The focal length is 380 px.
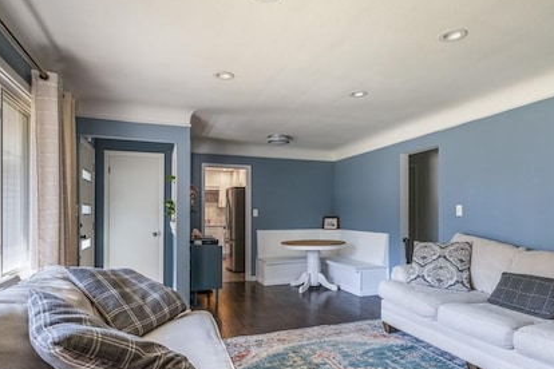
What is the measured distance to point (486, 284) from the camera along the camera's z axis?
3.08 meters

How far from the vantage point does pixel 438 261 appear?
335cm

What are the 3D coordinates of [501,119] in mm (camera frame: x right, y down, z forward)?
(2187, -623, 3601)

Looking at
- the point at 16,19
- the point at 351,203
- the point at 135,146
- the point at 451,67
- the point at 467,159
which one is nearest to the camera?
the point at 16,19

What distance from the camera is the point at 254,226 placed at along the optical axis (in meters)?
6.69

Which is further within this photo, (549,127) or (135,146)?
(135,146)

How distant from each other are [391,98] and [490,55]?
117 cm

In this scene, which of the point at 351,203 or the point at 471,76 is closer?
the point at 471,76

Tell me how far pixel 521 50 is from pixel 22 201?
3.90 m

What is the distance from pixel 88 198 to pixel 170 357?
4043 mm

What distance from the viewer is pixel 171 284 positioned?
5116 mm

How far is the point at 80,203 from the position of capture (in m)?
4.40

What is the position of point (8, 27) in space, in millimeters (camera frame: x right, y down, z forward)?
(-1632, -944, 2607)

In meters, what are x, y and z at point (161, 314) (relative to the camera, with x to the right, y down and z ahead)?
(-0.72, 0.83, 2.38)

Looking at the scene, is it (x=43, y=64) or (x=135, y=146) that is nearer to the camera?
(x=43, y=64)

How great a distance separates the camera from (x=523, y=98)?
3370 mm

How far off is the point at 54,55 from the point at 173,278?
275 centimetres

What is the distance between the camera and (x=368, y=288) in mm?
5179

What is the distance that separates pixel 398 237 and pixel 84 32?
4235mm

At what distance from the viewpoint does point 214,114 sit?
4690 millimetres

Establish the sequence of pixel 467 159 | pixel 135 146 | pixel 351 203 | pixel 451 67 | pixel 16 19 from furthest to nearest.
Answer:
pixel 351 203 → pixel 135 146 → pixel 467 159 → pixel 451 67 → pixel 16 19

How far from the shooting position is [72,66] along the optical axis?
3.30 metres

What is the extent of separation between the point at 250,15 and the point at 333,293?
3999 millimetres
